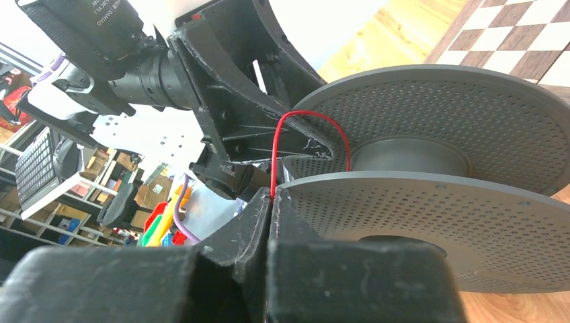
**what is distance between the spool at (470, 101) and the spot at (553, 89)**
roughly 0.160 meters

**what is distance between the spot at (208, 217) and the spot at (118, 238)**
roughly 3.983 meters

**what is distance between the spot at (530, 131) and the spot at (534, 223)**
roughly 0.060 meters

**what is distance between the spot at (345, 209) and the spot at (68, 225)**
roughly 4.554 meters

**Check the photo: how much farther is the spot at (208, 217) than the spot at (530, 131)?**
I'd say 0.543 meters.

